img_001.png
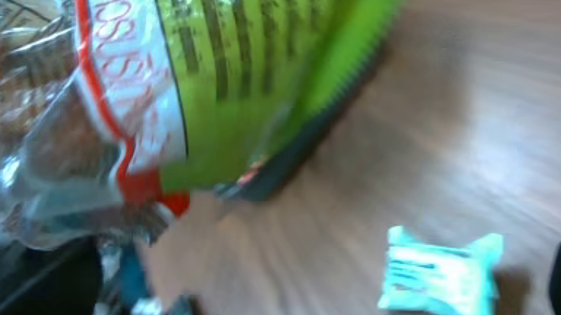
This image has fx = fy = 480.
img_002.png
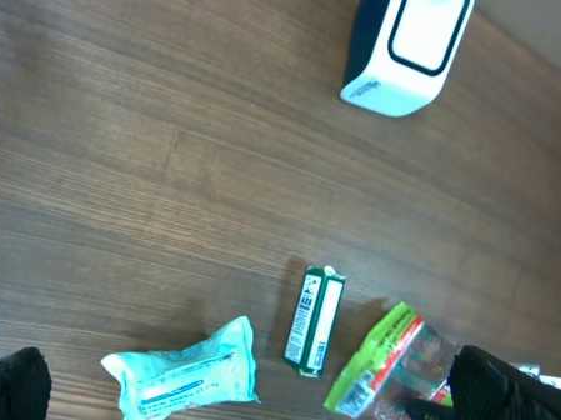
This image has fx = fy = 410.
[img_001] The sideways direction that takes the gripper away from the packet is left.
